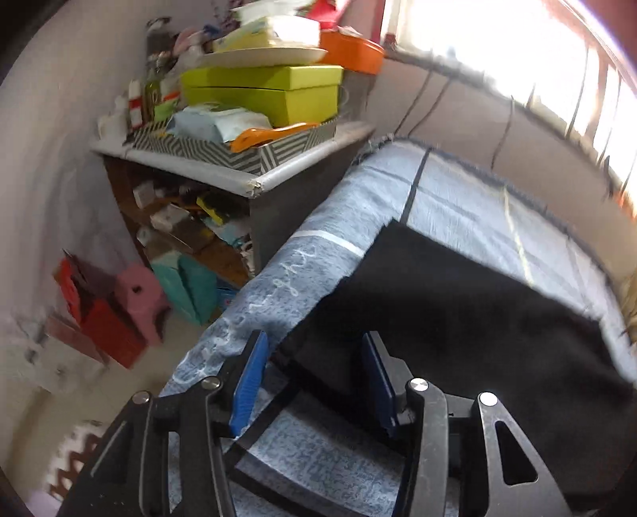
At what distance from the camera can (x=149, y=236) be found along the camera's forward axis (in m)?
0.734

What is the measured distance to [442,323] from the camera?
13.1cm

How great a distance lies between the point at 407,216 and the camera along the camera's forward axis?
209 mm

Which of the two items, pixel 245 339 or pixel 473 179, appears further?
pixel 473 179

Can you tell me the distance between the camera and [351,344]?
0.120 metres

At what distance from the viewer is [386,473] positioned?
8.2 centimetres

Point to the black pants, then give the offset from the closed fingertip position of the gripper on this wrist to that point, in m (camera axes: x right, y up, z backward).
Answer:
(457, 310), offset (0.092, 0.012, -0.006)

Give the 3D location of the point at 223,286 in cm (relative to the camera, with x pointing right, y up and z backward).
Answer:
(-26.0, -3.6, -66.8)

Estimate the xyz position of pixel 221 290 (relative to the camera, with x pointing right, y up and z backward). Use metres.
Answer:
(-0.270, -0.047, -0.683)

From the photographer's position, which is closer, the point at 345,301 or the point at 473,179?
the point at 345,301

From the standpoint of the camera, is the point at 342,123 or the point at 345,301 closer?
the point at 345,301

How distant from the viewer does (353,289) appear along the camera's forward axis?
0.139 meters

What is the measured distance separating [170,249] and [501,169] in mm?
928

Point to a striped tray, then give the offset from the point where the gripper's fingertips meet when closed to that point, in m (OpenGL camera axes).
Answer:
(254, 151), offset (-0.064, 0.170, -0.109)

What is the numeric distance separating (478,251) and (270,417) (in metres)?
0.225

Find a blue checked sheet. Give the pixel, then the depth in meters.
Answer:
(457,191), 0.286 meters

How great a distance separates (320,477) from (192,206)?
649 millimetres

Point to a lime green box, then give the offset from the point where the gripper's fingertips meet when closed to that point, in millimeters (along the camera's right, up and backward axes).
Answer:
(262, 92), offset (-71, 288, -136)

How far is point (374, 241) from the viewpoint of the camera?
0.179 m

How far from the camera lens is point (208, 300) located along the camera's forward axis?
71.0 cm

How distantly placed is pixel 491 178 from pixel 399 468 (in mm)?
457
